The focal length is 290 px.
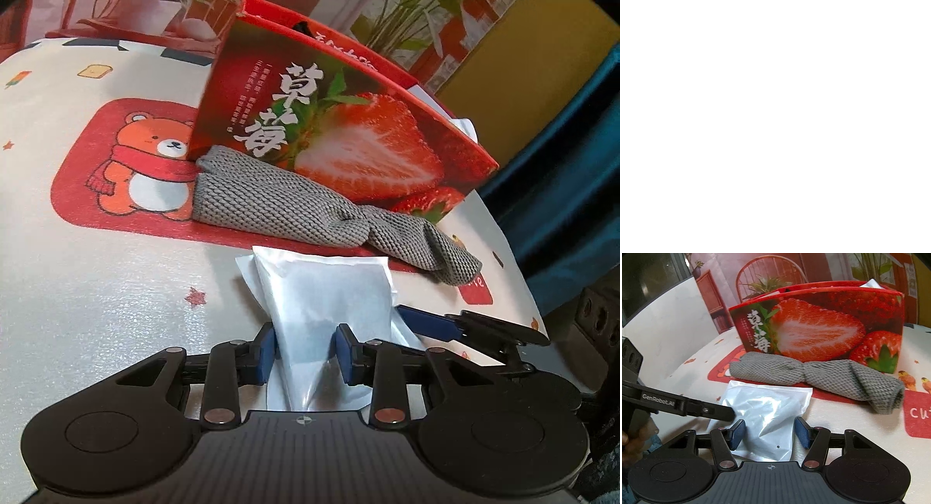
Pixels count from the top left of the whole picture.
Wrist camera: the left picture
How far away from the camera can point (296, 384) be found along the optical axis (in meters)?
0.136

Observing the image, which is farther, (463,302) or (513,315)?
(513,315)

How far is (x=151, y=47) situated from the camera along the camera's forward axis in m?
0.318

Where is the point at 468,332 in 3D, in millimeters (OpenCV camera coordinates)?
(112, 50, 171)

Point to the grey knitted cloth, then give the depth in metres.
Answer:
(272, 202), 0.188 metres

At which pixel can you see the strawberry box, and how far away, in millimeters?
(349, 128), 207 millimeters

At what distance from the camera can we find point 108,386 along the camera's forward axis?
0.197 ft

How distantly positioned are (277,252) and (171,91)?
243 mm

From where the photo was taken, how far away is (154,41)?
40.0cm

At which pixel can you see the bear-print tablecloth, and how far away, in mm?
(97,271), 128 mm

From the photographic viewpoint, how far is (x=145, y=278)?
143 millimetres

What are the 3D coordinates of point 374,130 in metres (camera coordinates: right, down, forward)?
(0.055, -0.103, 0.210)

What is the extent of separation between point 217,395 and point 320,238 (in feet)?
0.511

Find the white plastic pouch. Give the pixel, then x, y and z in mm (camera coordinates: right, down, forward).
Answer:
(326, 295), at (12, 21, 168)

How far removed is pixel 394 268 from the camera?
0.253 m

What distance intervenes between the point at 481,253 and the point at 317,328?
1.214 feet

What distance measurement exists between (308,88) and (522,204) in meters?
0.622

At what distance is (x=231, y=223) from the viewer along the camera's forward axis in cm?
18.5

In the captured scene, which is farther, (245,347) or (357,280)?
(357,280)

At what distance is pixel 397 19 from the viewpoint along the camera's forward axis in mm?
434

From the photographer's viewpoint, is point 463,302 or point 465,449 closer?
point 465,449
